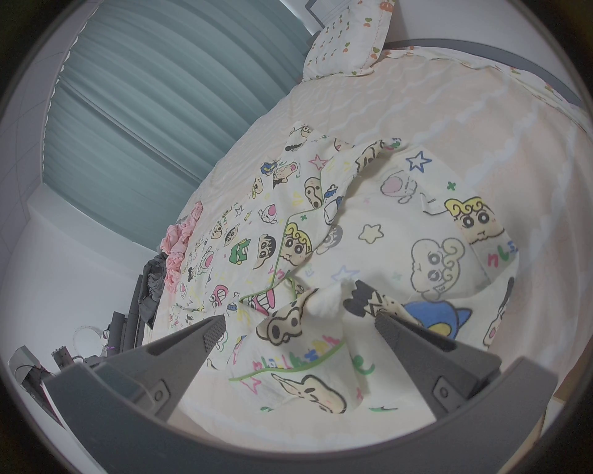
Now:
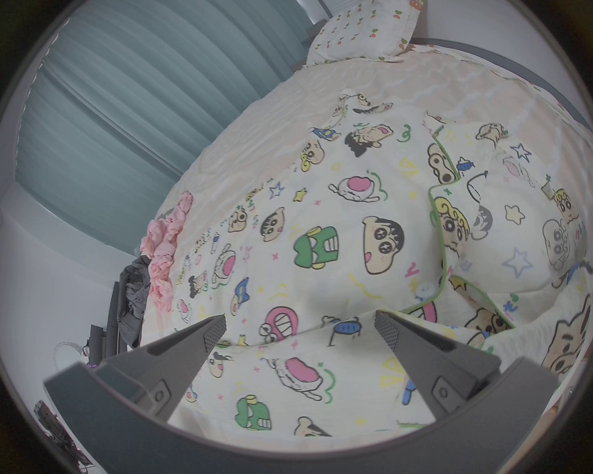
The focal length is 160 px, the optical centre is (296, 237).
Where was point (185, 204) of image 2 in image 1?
[196, 212]
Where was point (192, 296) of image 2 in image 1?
[188, 281]
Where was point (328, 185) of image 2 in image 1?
[259, 210]
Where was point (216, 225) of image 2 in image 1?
[207, 233]
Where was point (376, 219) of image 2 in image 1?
[265, 236]
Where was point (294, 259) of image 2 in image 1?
[229, 258]
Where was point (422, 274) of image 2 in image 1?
[273, 273]
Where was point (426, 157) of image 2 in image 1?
[304, 190]
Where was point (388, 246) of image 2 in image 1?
[264, 253]
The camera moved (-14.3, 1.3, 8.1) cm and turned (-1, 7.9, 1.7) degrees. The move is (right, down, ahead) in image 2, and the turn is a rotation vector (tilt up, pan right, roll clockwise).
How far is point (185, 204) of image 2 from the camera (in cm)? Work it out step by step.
Same point in image 1: (196, 212)
Lens distortion: too large to triangulate
Depth ≈ 50.1 cm
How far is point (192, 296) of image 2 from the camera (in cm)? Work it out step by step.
Same point in image 1: (188, 281)
Lens distortion: too large to triangulate
Depth ≈ 24.8 cm
